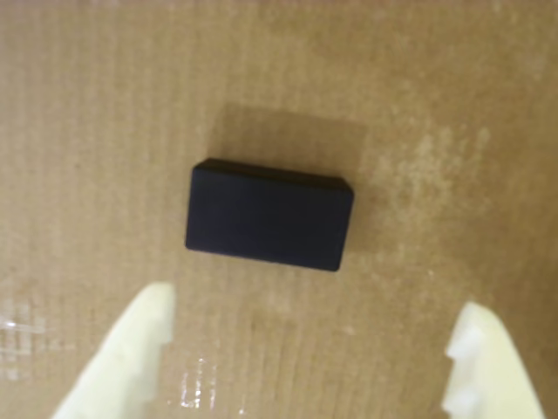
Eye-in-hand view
Query: How far back from the lens is the black block?
Result: 16.7 centimeters.
Query: How long is the black block from one end to the other?
Result: Best guess, 3.6 centimeters.
Query: For the black block, is its width over 4 centimeters? Yes or no?
Result: No.
